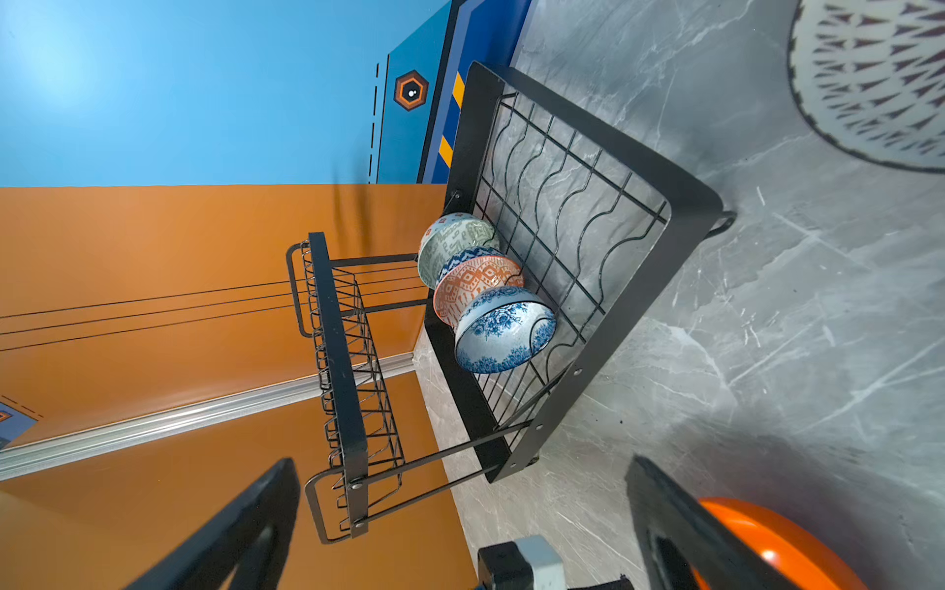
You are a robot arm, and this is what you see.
Q1. The black dish rack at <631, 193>, relative to the gripper: left side or right side? Use a full sentence.
A1. Measured against the claw, the black dish rack lies right.

Q2. fingertips to the orange bowl at <785, 545> under 40 cm? Write 1 for yes and 0 for no.
A2. 1

Q3. In this picture, the blue-white floral bowl at <507, 324> is left of the gripper or right? Use a full sentence.
A3. For alignment with the blue-white floral bowl at <507, 324>, the direction of travel is right.

Q4. Project the fingertip-to-black dish rack vector onto the approach axis: how long is it? Use a full sentence.
A4. The gripper's remaining advance to be level with the black dish rack is 20.6 cm.

Q5. Camera frame question: should the TCP go up or down to point at the black dish rack? Use a full sentence.
A5. In the camera picture, the vertical way to aim at the black dish rack is up.

